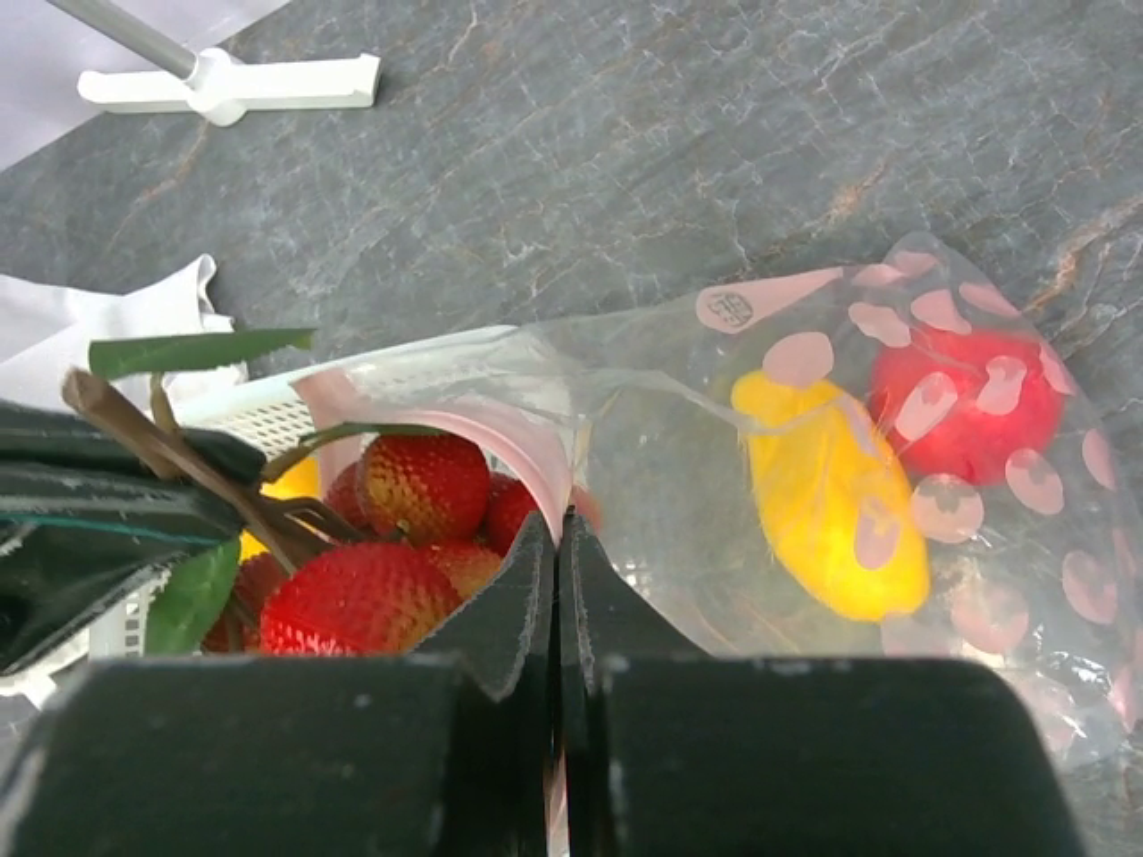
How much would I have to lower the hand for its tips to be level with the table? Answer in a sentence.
The drop is 26 cm.
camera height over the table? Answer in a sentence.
It's 40 cm up.
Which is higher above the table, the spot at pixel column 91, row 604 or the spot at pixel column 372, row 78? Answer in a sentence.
The spot at pixel column 91, row 604 is higher.
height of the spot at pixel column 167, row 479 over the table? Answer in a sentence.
Its height is 31 cm.
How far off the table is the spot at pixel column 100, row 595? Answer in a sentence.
It's 30 cm up.
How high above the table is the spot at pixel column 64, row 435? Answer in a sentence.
It's 32 cm up.
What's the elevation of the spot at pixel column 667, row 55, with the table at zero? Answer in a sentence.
Its height is 0 cm.
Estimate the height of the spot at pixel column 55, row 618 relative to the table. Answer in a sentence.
It's 30 cm up.
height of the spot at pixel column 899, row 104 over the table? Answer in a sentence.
It's 0 cm up.
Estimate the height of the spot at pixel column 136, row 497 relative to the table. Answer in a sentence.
It's 31 cm up.
